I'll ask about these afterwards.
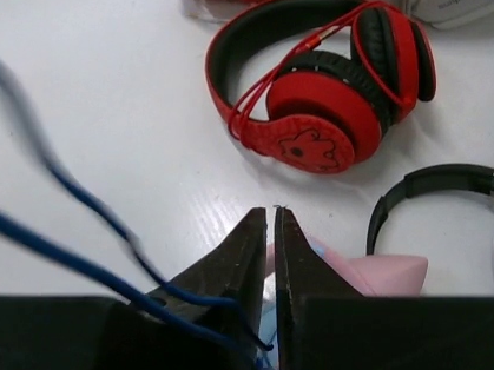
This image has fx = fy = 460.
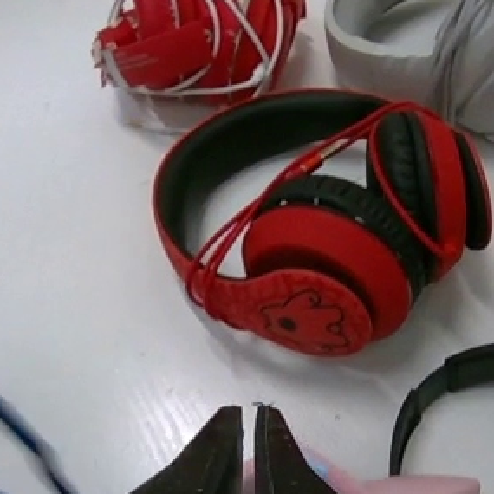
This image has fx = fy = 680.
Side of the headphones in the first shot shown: right.
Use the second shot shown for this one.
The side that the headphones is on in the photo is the right.
